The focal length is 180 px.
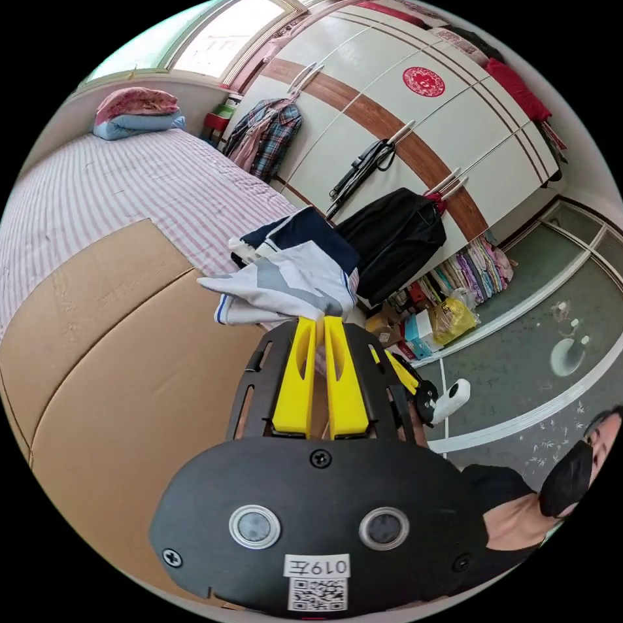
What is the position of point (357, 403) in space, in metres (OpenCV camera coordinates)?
(0.019, 0.037, 0.068)

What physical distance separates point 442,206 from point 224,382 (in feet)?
5.079

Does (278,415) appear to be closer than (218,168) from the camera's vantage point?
Yes

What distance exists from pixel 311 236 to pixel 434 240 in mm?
1061

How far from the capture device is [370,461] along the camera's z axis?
0.140 feet

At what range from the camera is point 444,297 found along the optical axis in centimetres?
145.4

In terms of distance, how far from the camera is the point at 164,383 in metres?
0.237

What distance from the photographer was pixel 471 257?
114.1 centimetres

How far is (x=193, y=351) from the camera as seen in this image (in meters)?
0.297

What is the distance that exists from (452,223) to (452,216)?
0.060 meters

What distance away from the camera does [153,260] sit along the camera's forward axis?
319mm

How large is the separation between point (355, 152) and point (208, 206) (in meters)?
1.118

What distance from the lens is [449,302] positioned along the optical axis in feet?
4.335

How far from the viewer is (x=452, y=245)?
112.8cm

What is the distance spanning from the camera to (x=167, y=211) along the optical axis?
1.340ft

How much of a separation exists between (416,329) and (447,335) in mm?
299

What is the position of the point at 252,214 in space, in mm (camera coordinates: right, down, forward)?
(-224, -363, 618)

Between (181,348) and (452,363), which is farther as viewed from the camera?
(452,363)

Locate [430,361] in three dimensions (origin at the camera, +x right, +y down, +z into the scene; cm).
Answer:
(113.4, 47.4, 149.5)

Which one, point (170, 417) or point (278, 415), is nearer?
point (278, 415)

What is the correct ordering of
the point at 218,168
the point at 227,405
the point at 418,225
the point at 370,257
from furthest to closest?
the point at 370,257 > the point at 418,225 > the point at 218,168 > the point at 227,405

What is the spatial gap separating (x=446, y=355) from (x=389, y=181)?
1550 millimetres

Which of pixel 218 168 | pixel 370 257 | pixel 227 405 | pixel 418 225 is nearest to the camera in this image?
pixel 227 405
